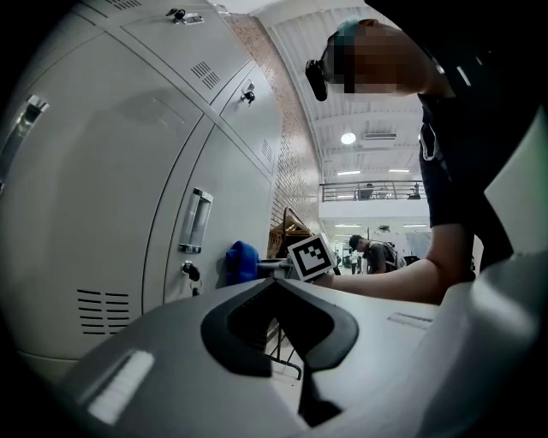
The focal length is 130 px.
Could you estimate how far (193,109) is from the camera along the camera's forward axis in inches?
6.64

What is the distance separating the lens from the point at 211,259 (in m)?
0.218

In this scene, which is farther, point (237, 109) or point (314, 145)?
point (314, 145)

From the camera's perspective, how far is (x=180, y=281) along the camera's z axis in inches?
6.27

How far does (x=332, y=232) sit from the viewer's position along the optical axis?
5.495 metres

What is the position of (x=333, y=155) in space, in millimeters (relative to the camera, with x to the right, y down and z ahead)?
(2433, -2588, 4770)

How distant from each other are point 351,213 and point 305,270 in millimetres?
5604

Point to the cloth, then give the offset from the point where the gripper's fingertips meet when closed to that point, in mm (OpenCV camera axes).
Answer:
[241, 262], offset (-70, 31, 124)

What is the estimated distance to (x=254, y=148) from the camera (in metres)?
0.350

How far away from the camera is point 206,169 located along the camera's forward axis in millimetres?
211

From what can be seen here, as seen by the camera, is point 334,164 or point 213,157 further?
point 334,164

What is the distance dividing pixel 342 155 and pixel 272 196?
5.630 m

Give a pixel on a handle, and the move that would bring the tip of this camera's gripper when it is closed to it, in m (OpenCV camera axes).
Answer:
(196, 221), offset (-0.137, -0.046, 0.085)

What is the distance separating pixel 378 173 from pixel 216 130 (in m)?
6.922

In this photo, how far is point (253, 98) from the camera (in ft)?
0.924

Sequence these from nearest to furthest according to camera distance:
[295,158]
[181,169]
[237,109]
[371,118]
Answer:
[181,169], [237,109], [295,158], [371,118]

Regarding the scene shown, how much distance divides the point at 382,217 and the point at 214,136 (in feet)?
19.599

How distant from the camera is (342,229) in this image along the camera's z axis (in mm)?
5317

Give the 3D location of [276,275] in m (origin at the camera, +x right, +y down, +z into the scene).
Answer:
(0.004, 0.108, 0.231)
